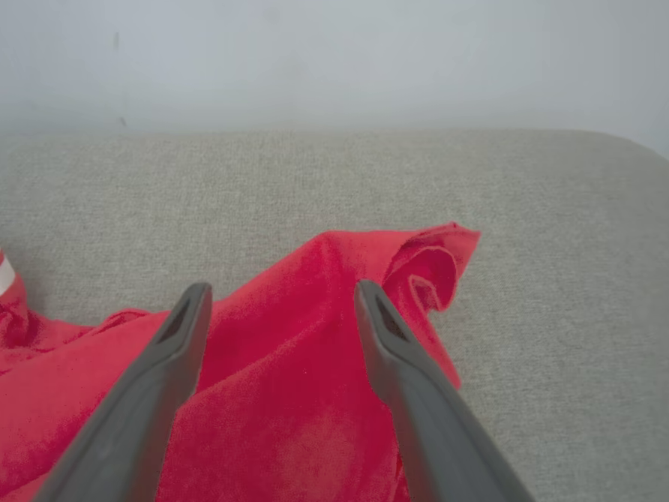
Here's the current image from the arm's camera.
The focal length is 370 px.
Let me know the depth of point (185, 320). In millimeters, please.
88
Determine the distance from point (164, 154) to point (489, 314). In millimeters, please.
237
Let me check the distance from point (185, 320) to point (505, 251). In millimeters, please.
198
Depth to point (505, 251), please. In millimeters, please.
230
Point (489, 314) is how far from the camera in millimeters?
201
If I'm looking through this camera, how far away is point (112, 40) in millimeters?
335
